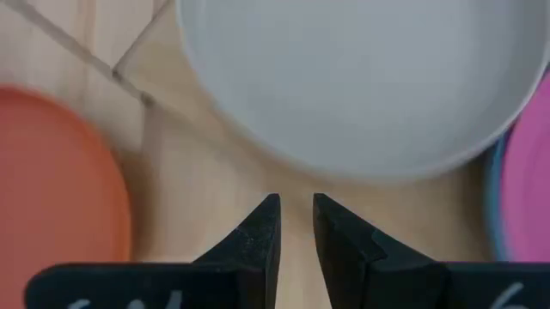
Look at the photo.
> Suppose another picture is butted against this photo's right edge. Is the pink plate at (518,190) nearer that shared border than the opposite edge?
Yes
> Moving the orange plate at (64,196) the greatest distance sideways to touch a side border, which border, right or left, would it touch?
Right
